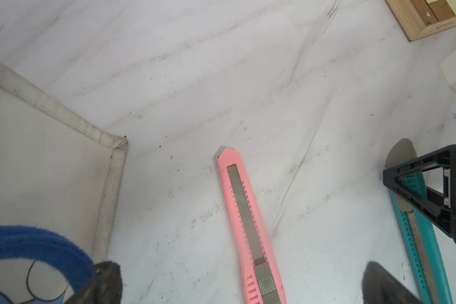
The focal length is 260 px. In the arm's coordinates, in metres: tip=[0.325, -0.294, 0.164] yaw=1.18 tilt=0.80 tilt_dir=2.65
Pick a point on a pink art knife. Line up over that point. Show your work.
Pink art knife: pixel (261, 281)
Going straight down, the gripper lands at: (226, 246)
Gap right in the picture ≈ 0.030 m
Gap up in the picture ≈ -0.025 m
Picture right, in the arm's axes = (cos(yaw), sin(yaw)) = (cos(1.18), sin(1.18)) = (0.381, 0.925)
Picture up, in the arm's axes = (-sin(yaw), cos(yaw)) = (-0.925, 0.381)
Move = gap right × picture right + gap up × picture up = 0.030 × (0.381, 0.925) + (-0.025) × (-0.925, 0.381) = (0.035, 0.018) m
Goal = tip + move = (0.325, -0.294) + (0.035, 0.018) = (0.360, -0.276) m
Distance to move = √(0.035² + 0.018²) = 0.039 m
Already lined up (within 0.02 m)? 0.039 ≥ 0.02, so no
